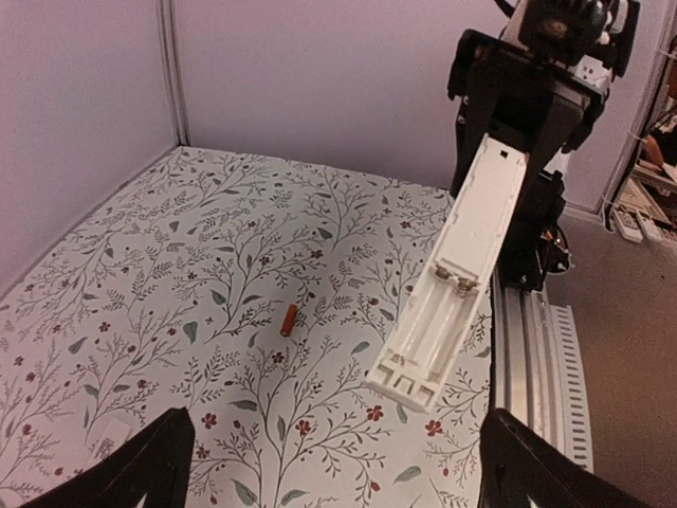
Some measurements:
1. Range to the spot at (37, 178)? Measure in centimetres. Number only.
46.7
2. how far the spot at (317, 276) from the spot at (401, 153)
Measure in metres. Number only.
0.373
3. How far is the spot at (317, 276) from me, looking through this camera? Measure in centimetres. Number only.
48.8
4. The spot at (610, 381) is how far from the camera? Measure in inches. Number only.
13.9
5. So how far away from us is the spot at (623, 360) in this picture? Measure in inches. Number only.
14.8
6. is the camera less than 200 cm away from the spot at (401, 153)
yes
